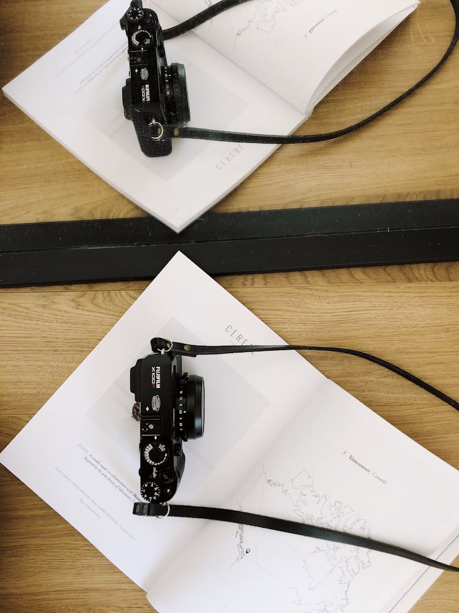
<question>Need the bigger of the camera lens at [190, 407] and the black camera at [164, 421]. Tell me briefly.</question>
<answer>Larger one: the black camera.</answer>
<question>I'm wondering how far the camera lens at [190, 407] is from the black camera at [164, 421]. Tell me briefly.</question>
<answer>I'd say 0.026 m.</answer>
<question>What's the z-distance of the camera lens at [190, 407] from the camera? Tell me briefly.</question>
<answer>That's 0.685 m.</answer>
